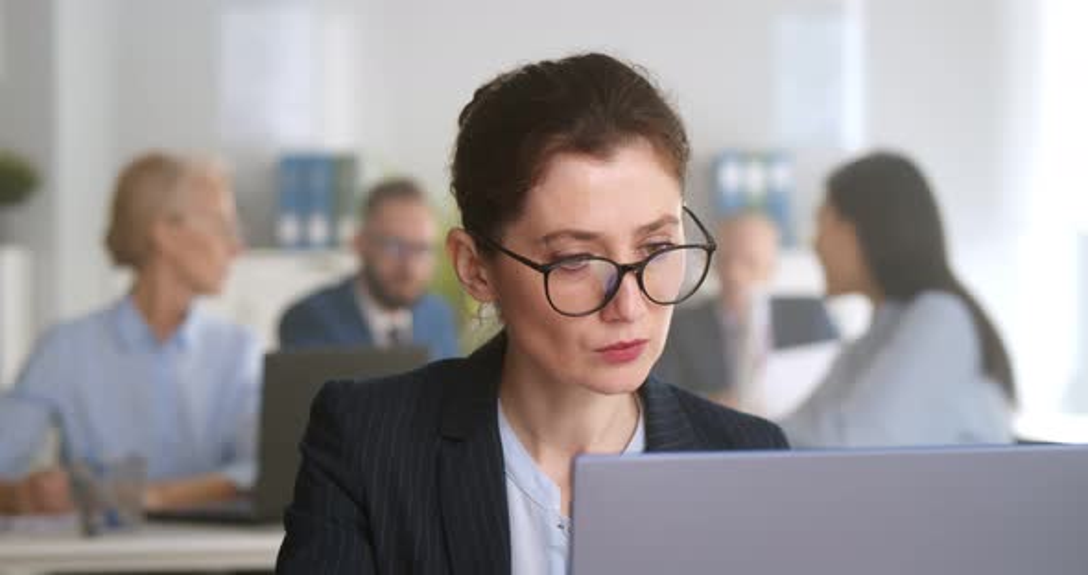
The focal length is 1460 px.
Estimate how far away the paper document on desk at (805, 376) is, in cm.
384.6
